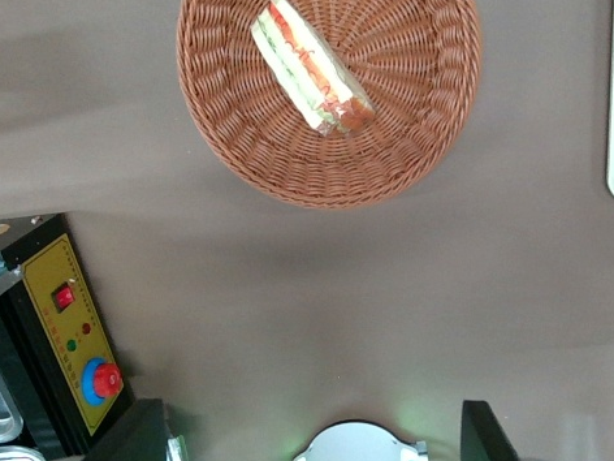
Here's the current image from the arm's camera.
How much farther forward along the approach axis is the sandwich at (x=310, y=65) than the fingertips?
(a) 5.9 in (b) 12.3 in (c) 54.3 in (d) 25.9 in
(b) 12.3 in
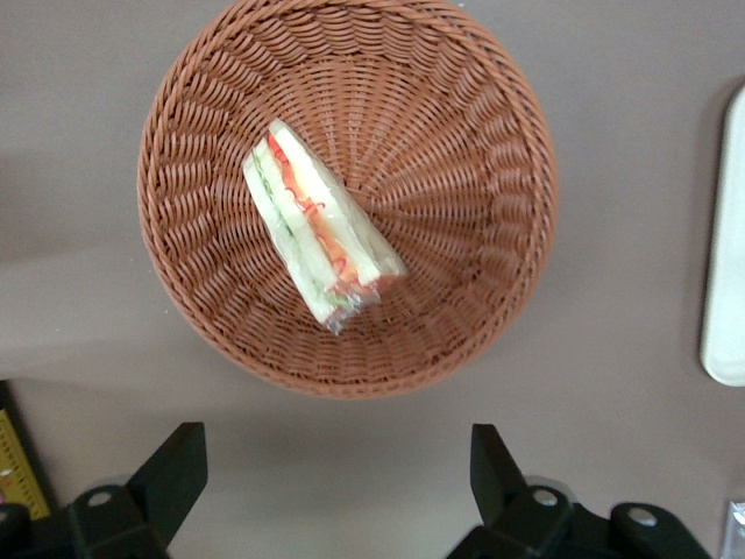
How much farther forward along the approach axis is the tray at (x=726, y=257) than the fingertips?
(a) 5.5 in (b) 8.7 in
(b) 8.7 in
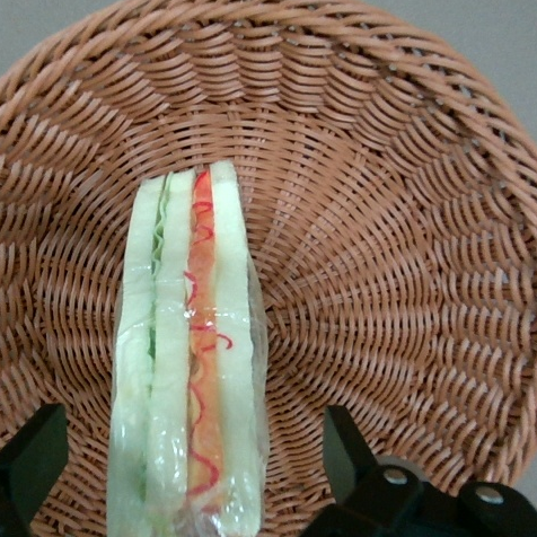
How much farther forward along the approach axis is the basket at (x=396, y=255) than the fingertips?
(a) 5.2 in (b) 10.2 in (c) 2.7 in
(c) 2.7 in
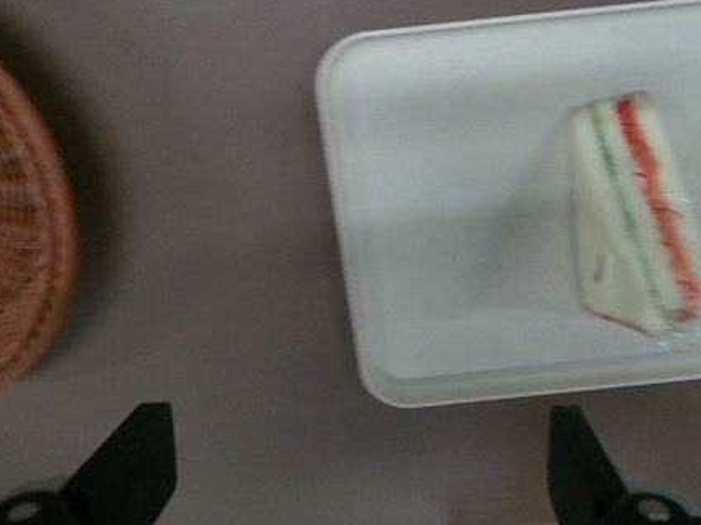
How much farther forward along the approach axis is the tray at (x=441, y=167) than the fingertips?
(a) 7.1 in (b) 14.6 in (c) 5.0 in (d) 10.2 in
(d) 10.2 in
